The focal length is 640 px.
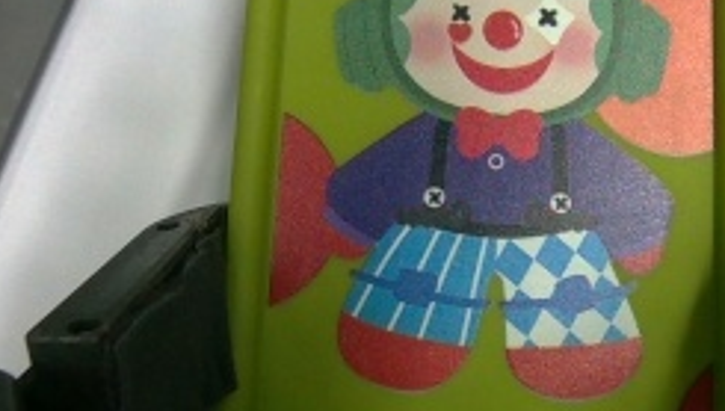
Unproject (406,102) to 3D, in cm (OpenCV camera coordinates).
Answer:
(0.6, -1.4, 8.8)

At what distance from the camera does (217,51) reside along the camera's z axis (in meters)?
0.149

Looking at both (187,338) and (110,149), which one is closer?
(187,338)

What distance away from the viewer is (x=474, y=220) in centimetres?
8.5

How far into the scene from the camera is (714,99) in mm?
83

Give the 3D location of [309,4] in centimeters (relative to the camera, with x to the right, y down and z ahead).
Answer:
(-0.7, -2.8, 9.2)

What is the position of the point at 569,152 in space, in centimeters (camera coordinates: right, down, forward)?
(2.8, -0.7, 8.5)

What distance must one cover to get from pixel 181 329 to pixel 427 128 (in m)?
0.040

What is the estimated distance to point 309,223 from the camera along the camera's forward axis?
0.088 m

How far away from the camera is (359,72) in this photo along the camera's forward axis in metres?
0.090

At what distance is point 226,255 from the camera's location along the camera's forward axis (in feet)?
0.291

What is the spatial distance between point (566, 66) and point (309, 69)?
0.035 meters

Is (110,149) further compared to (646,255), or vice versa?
(110,149)

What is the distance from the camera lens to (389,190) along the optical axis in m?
0.087

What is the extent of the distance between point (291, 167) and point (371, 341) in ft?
0.085

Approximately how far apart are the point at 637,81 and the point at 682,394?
0.042 m

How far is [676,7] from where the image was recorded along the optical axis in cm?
8.6

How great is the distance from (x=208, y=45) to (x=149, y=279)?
0.088m

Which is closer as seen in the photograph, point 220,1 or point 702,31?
point 702,31

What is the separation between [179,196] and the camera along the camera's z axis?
14.1 centimetres
